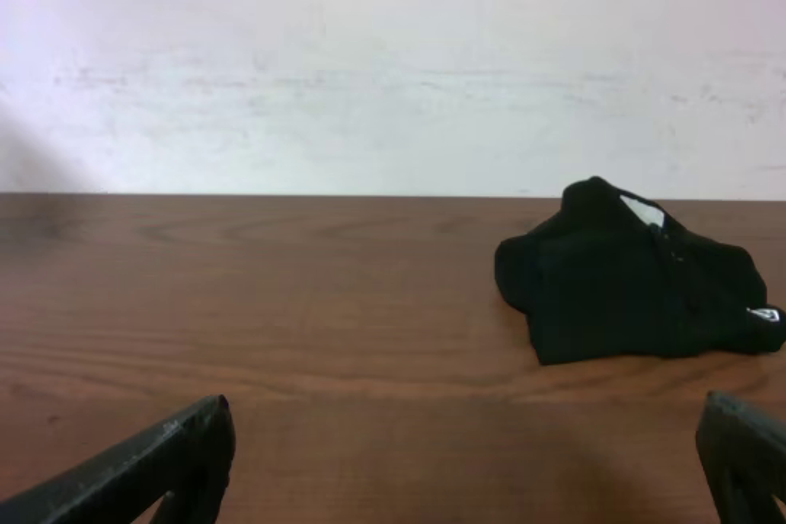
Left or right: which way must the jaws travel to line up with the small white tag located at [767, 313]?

The small white tag located at [767, 313] lies to the gripper's right.

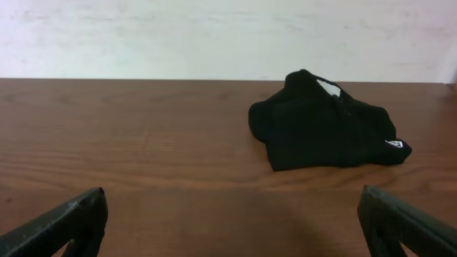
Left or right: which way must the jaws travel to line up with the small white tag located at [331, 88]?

The small white tag located at [331, 88] lies to the gripper's right.

